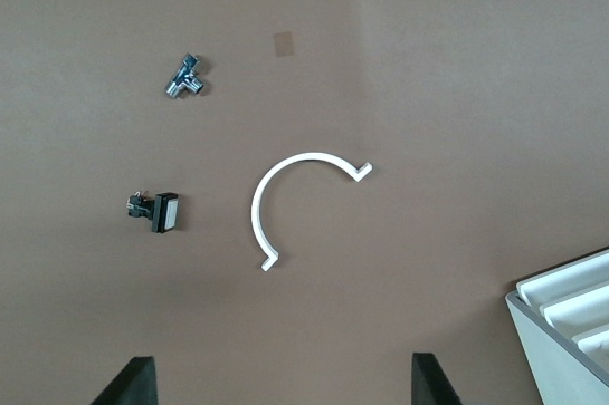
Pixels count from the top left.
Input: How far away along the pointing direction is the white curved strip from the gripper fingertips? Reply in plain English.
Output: Depth-wise, along the approach, the white curved strip lies in front of the fingers by 16.2 inches.
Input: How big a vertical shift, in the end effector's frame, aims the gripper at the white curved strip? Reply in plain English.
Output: According to the wrist camera, the white curved strip sits relative to the claw's center line at 3.3 inches up.
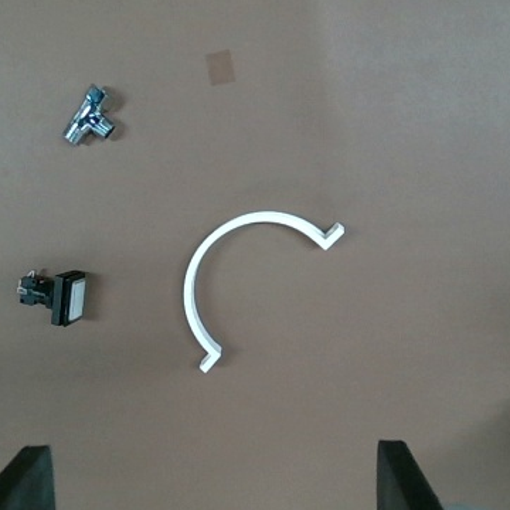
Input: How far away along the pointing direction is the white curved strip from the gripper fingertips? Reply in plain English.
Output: Depth-wise, along the approach, the white curved strip lies in front of the fingers by 14.8 inches.
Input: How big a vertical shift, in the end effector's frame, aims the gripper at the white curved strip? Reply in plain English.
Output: According to the wrist camera, the white curved strip sits relative to the claw's center line at 2.2 inches up.
